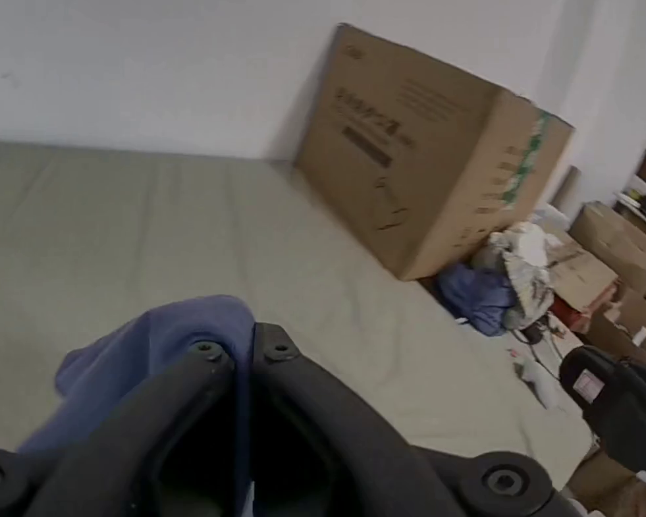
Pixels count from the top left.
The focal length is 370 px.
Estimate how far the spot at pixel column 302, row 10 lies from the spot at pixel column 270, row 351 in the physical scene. 43.4 in.
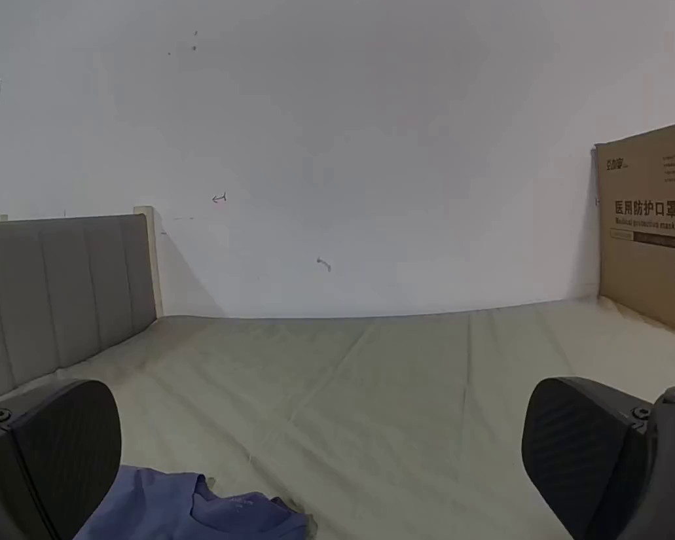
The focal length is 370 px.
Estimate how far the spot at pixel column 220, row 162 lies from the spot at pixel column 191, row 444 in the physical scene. 35.3 in.
